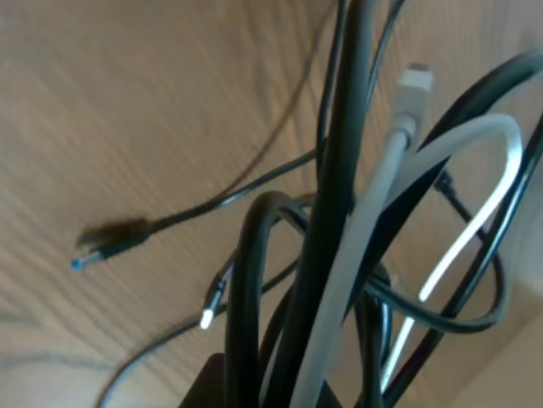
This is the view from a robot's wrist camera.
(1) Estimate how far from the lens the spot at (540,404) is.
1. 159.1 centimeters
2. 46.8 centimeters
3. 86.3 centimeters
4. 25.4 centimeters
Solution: 3
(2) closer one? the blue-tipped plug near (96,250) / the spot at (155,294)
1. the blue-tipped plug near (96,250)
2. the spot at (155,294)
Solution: 1
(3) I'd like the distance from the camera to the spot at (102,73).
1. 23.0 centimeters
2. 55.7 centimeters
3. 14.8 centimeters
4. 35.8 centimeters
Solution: 1
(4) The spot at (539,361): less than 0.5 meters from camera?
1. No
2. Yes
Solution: 1
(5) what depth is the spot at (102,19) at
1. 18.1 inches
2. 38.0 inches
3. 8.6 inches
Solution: 3
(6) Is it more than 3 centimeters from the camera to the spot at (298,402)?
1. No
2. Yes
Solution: 2
